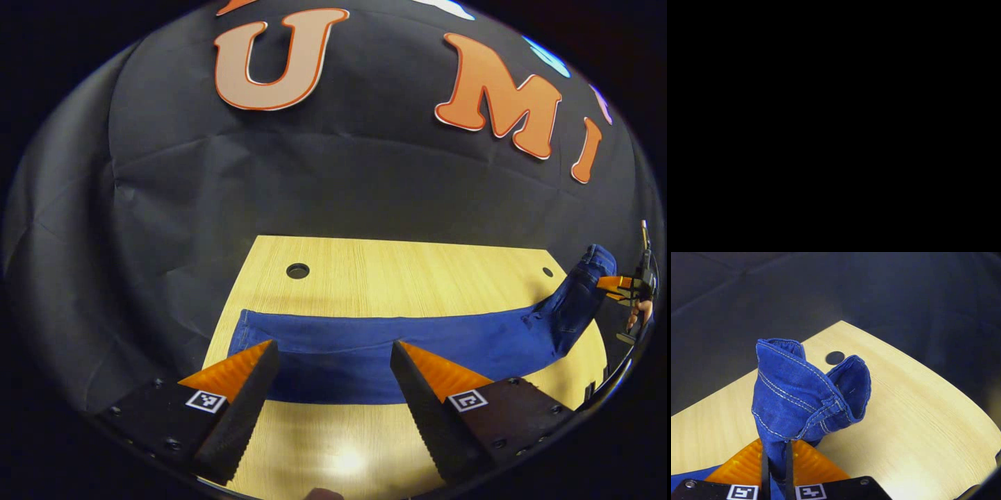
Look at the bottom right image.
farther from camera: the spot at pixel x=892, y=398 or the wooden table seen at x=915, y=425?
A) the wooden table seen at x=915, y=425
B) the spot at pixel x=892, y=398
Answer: B
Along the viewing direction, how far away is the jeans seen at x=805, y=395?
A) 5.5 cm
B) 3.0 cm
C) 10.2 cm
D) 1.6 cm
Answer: C
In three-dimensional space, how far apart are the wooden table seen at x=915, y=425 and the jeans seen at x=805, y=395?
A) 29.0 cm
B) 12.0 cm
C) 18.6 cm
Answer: A
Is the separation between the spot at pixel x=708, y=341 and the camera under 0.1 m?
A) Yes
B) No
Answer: B
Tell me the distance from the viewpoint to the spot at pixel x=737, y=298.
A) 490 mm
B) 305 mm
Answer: B
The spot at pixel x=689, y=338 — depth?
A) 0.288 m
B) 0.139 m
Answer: A
